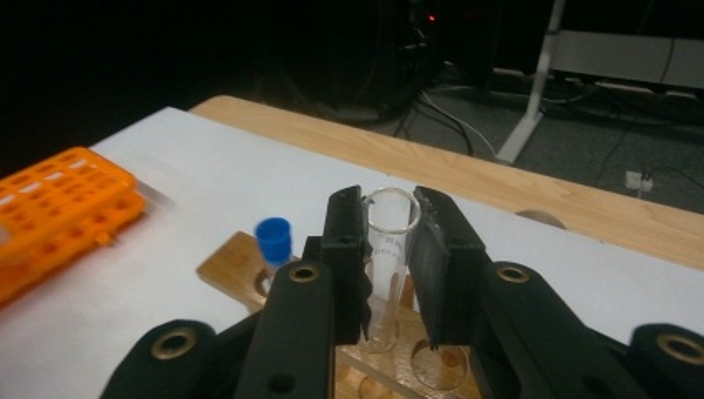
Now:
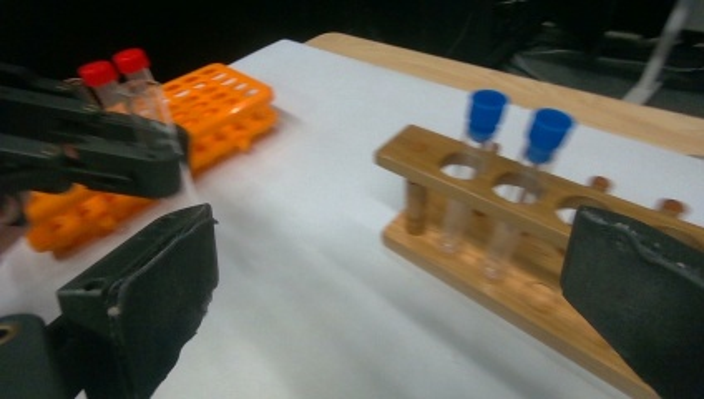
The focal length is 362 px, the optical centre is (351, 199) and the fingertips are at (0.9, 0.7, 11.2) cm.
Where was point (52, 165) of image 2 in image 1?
out of view
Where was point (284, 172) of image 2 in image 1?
[144, 266]
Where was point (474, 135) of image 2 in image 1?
[271, 262]
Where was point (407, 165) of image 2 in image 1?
[220, 285]
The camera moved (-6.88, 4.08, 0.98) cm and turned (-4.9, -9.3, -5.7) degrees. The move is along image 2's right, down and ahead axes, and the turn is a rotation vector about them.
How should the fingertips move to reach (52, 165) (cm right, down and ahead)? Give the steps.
In image 1: out of view, so can't triangulate
Estimated depth ~ 14.1 cm
Right of the camera ~ -11.8 cm
Down from the camera ~ -1.3 cm
From the fingertips = (right, down, depth) - fingertips = (-11.8, -1.3, 14.1) - (0.9, 0.7, 11.2) = (-12.7, -2.0, 2.9) cm
Between the fingers? no
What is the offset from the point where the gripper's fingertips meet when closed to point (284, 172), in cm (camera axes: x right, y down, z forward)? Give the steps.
In image 1: (144, 266)
Lens distortion: small
Without the rotation = (144, 266) rotated by (4.9, 9.3, 5.7) degrees = (214, 214)
Shift in x = 214 - 284 = -70 px
Pixels from centre = 214 - 351 = -137 px
Depth = (focal length * move right - pixels from centre * move ahead) / shift = (362 * (-6.88) - (-137) * 0.98) / (-70) = (-2490.56 - (-134.26)) / (-70) = -2356.3 / (-70) = 33.7 cm
Right of the camera = (x - centre x) * depth / focal length = (284 - 351) * 33.7 / 362 = -6.2 cm
Down from the camera = (y - centre y) * depth / focal length = (172 - 199) * 33.7 / 362 = -2.5 cm
From the fingertips = (right, down, depth) - fingertips = (-6.2, -2.5, 33.7) - (0.9, 0.7, 11.2) = (-7.1, -3.2, 22.5) cm
Between the fingers? no
